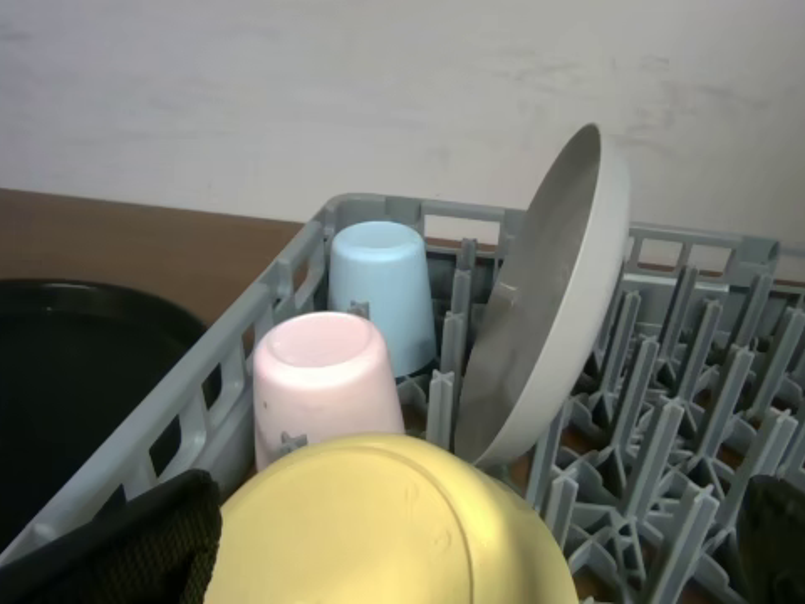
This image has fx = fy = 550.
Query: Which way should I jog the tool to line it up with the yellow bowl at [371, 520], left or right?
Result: Left.
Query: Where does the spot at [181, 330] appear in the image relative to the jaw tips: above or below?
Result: Above.
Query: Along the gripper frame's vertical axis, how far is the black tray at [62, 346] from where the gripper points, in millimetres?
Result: Down: 120 mm.
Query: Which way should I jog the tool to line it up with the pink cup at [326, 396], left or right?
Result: Left.
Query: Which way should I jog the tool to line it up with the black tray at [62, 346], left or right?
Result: Left.
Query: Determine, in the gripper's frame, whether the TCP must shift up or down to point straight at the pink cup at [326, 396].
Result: Down.
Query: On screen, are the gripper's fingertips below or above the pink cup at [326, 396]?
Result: Below.
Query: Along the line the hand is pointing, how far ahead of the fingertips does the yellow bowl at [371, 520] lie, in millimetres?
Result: ~35 mm.
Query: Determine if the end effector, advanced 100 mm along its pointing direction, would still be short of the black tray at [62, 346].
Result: Yes.
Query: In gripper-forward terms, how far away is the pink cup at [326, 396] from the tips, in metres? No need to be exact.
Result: ~0.11 m.
